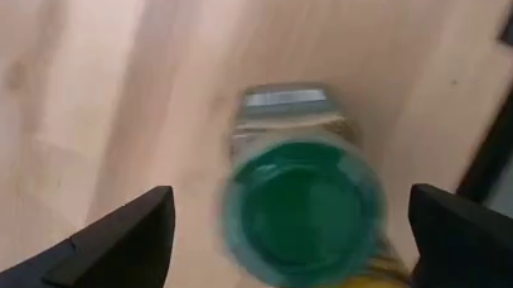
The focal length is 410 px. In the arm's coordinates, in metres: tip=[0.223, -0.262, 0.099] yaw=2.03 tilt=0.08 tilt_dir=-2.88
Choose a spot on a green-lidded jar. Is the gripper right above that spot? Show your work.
Green-lidded jar: pixel (305, 216)
Going straight down, the gripper lands at: (286, 205)
Gap right in the image ~ 0.005 m
Gap up in the image ~ -0.004 m
Image right, in the arm's axes = (cos(yaw), sin(yaw)) = (cos(2.03), sin(2.03)) = (-0.443, 0.896)
Image up, in the arm's axes = (-sin(yaw), cos(yaw)) = (-0.896, -0.443)
Move = gap right * image right + gap up * image up = 0.005 * (-0.443, 0.896) + (-0.004) * (-0.896, -0.443) = (0.001, 0.006) m
Goal = tip + move = (0.223, -0.262) + (0.001, 0.006) = (0.224, -0.256) m
Length of the move = sqrt(0.001**2 + 0.006**2) = 0.006 m
Lined up (within 0.02 m)? 0.006 < 0.02, so yes
